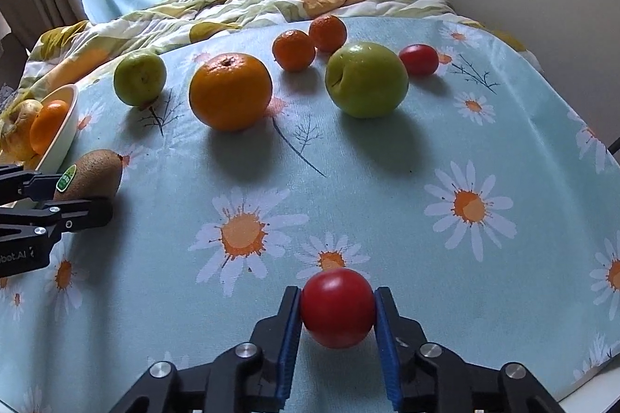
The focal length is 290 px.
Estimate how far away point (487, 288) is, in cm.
14.0
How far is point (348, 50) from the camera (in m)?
0.160
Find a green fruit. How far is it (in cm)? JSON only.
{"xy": [366, 81], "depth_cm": 15.6}
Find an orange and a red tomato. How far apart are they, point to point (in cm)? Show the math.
Orange: pixel (232, 87), depth ~ 15.4 cm
Red tomato: pixel (338, 304), depth ~ 10.5 cm
Offset across the image ~ 13.1 cm
Depth offset = 15.4 - 10.5 = 4.9 cm
Straight-line distance = sqrt(offset across the image**2 + depth offset**2) = sqrt(13.1**2 + 4.9**2) = 14.0 cm
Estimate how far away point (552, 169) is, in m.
0.176
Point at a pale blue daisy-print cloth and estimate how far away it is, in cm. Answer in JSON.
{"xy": [480, 201], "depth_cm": 16.5}
